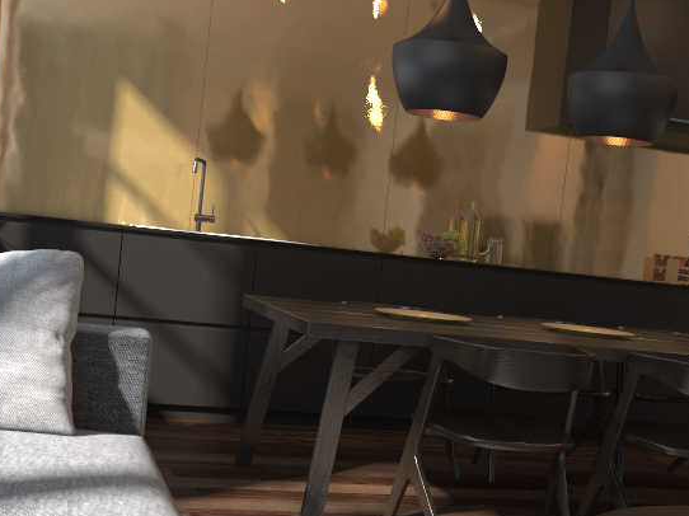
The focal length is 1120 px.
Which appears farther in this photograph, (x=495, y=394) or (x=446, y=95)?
(x=495, y=394)

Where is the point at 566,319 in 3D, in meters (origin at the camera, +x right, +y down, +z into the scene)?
(1.16, 0.32, 5.83)

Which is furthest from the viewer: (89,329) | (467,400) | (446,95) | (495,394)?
(467,400)

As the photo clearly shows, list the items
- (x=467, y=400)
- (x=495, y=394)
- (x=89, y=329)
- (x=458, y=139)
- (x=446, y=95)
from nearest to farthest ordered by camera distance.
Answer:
(x=89, y=329)
(x=446, y=95)
(x=495, y=394)
(x=467, y=400)
(x=458, y=139)

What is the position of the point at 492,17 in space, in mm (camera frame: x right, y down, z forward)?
(841, -1363, 6401)

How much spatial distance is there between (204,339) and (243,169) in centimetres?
113

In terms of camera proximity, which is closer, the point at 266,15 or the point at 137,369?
the point at 137,369

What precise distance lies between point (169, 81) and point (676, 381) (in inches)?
135

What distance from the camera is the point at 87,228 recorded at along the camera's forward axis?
520cm

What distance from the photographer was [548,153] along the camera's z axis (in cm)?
653

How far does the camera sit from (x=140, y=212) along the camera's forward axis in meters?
5.93

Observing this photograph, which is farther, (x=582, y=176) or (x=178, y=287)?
(x=582, y=176)

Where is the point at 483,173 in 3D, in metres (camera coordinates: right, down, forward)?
(0.80, -0.48, 6.43)

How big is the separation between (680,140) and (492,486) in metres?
3.12

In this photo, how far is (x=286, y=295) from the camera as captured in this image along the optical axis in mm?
5435

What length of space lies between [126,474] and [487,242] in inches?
175

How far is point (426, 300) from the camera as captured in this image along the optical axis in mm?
5626

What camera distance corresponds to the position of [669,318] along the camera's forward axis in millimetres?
5998

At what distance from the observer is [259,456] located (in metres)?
4.64

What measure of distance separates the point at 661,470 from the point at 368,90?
2.56m

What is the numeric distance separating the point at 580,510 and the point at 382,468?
1114 millimetres

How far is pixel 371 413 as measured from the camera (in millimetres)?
5574

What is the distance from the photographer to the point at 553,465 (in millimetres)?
3652
